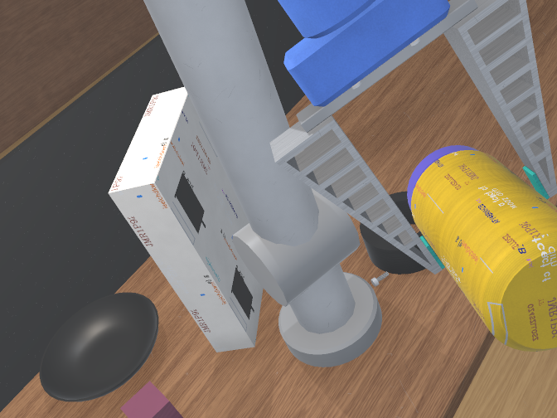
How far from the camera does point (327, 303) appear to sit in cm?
72.7

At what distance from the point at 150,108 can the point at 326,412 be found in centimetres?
42.6

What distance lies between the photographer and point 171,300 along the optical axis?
0.949m

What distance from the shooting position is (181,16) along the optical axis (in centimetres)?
47.8

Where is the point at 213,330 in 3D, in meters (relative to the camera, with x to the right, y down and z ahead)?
(-0.085, 0.158, 0.809)

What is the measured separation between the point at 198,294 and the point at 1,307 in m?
0.623

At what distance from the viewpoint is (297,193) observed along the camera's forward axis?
24.54 inches

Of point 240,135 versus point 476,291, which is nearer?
point 476,291

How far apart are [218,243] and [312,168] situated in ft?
1.574

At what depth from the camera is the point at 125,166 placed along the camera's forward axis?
0.691 metres

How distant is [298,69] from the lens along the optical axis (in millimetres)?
290

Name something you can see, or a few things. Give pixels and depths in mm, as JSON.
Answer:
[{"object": "bowl", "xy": [99, 347], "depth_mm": 921}, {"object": "box", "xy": [189, 219], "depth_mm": 709}, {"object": "jar", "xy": [510, 250], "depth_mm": 281}]

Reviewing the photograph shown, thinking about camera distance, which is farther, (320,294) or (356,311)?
(356,311)

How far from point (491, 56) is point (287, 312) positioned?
553mm

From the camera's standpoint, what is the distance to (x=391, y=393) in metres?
0.707

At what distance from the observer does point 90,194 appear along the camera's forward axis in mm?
1300

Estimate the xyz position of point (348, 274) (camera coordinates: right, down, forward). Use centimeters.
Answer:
(9.3, 8.6, 81.7)

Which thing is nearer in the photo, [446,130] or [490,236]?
[490,236]
